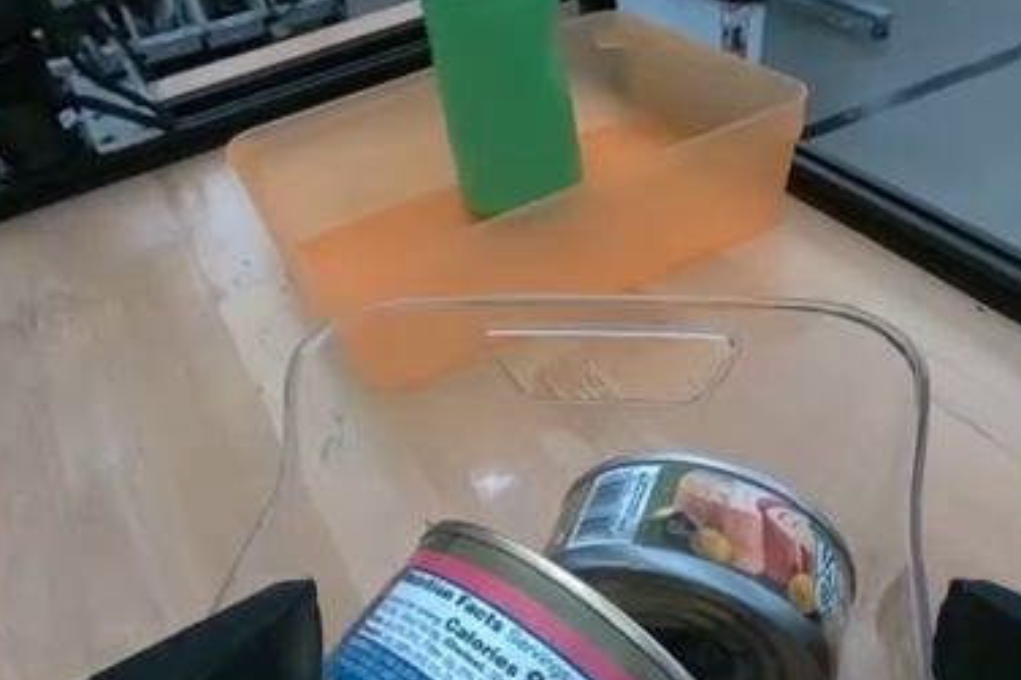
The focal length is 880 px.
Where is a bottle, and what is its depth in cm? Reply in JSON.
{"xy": [491, 9], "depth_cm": 41.5}
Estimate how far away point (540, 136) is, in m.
0.466
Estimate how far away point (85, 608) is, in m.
0.334
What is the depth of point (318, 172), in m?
0.493
